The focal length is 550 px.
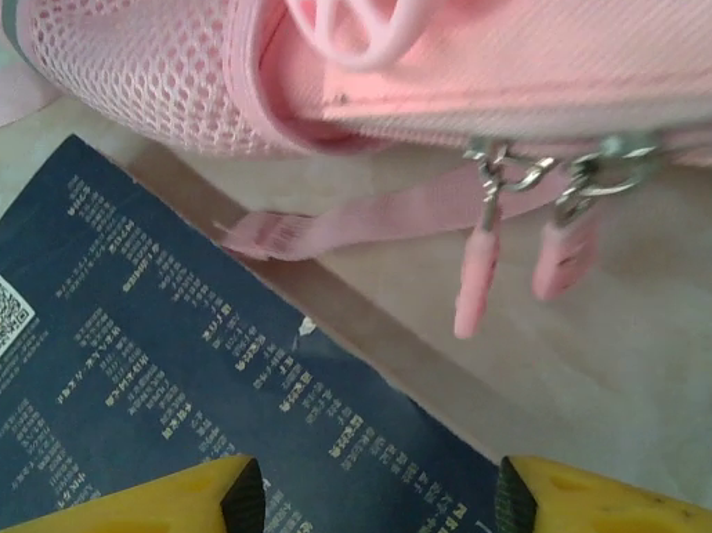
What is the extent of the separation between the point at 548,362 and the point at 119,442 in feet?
0.370

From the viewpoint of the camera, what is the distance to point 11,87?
24.0 centimetres

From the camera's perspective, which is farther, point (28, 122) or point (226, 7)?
point (28, 122)

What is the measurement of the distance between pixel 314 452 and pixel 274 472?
0.46 inches

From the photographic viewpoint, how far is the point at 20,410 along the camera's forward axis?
15.9cm

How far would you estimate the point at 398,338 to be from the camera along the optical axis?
0.148 metres

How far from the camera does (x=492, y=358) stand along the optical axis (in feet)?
0.453

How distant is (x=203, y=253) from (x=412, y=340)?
0.062 m

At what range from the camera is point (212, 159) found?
7.62 inches

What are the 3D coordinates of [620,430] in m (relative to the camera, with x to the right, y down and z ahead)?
(0.062, 0.038, 0.123)

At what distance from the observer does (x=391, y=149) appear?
0.171 m

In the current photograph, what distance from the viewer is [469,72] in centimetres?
8.4

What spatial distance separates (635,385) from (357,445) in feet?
0.222

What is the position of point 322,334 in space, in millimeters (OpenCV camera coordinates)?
(-8, 16, 130)

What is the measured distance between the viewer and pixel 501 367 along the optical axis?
5.38 inches

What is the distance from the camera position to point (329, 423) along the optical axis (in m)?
0.123

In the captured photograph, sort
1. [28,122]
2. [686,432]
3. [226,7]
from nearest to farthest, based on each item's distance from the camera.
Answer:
[226,7] → [686,432] → [28,122]

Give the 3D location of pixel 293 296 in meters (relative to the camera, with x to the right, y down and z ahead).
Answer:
(-0.018, 0.009, 0.163)

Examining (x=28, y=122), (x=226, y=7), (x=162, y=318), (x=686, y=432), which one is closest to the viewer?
(x=226, y=7)

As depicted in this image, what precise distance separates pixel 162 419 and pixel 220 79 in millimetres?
88

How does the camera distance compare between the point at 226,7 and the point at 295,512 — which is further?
the point at 295,512

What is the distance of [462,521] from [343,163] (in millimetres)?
111

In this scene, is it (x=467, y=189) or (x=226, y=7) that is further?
(x=467, y=189)
